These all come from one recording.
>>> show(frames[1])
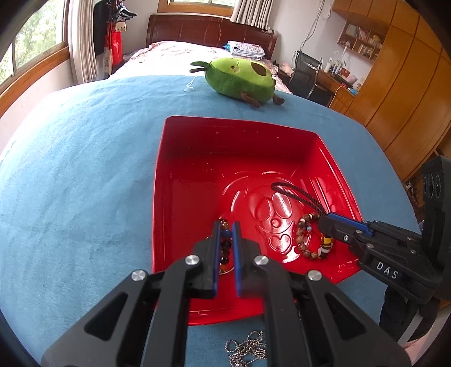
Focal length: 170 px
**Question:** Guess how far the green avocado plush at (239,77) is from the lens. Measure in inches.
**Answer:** Roughly 13.6 inches.

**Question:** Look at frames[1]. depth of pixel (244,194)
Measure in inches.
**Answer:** Roughly 9.7 inches.

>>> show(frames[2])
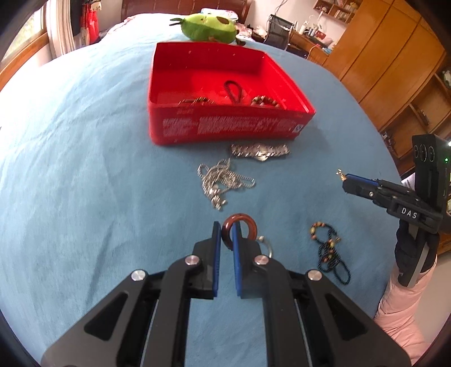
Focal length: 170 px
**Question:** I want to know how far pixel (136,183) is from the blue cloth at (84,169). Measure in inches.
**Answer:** Roughly 3.4 inches.

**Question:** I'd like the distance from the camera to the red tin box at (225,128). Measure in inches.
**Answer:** Roughly 8.8 inches.

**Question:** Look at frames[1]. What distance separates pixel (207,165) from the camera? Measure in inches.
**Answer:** Roughly 10.2 inches.

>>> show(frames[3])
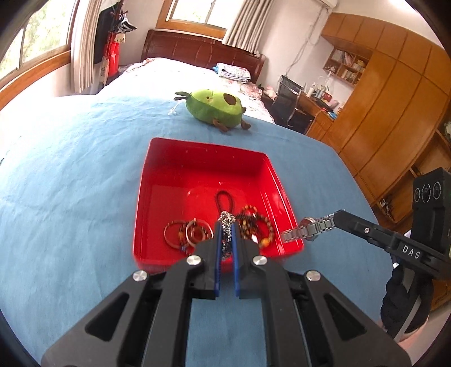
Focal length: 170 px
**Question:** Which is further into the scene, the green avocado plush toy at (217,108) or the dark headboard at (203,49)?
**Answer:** The dark headboard.

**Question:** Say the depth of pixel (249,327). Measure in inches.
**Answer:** Roughly 7.8 inches.

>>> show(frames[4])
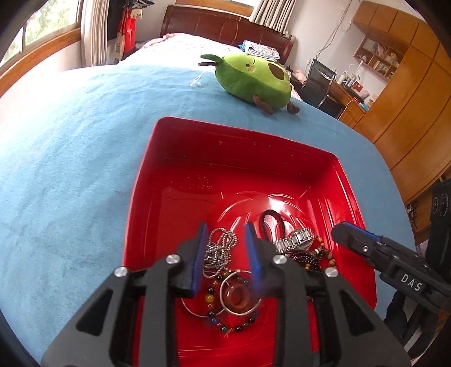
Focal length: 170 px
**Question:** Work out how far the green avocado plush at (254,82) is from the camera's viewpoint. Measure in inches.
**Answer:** Roughly 12.0 inches.

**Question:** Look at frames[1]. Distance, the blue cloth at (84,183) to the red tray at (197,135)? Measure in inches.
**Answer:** Roughly 7.4 inches.

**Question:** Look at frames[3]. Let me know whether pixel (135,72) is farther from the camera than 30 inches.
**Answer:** Yes.

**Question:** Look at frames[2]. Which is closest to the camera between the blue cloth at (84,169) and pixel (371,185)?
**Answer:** Pixel (371,185).

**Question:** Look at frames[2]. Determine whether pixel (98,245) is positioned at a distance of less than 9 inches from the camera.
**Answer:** Yes.

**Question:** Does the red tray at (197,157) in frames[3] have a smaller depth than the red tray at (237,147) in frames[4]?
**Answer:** No.

